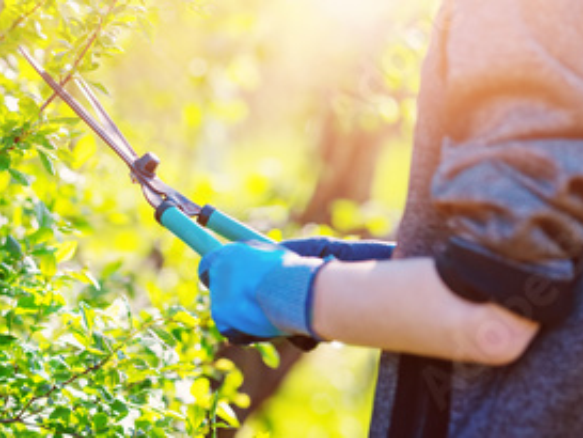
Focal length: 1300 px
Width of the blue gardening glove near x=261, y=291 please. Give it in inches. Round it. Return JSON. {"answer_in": 5}
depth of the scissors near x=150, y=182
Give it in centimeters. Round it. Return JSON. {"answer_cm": 184}
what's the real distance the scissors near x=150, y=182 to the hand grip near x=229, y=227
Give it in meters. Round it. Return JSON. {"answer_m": 0.13}
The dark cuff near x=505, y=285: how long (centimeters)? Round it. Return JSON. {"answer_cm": 15}
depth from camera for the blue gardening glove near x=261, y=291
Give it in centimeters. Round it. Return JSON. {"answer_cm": 147}
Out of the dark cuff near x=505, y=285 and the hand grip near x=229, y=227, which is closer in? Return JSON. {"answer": "dark cuff"}
